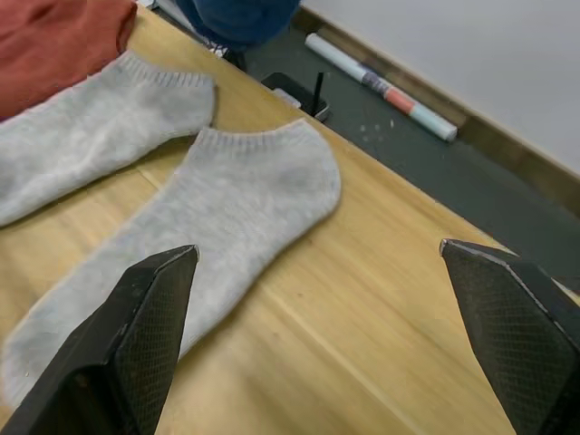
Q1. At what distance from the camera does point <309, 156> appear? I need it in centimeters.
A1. 21.8 cm.

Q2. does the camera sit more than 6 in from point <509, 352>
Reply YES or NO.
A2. NO.

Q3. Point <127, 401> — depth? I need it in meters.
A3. 0.061 m.

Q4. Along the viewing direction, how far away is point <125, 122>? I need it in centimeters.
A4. 22.5 cm.

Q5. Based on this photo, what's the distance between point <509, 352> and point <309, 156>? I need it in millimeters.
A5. 162 mm.

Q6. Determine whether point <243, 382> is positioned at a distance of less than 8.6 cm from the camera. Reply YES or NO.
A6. NO.

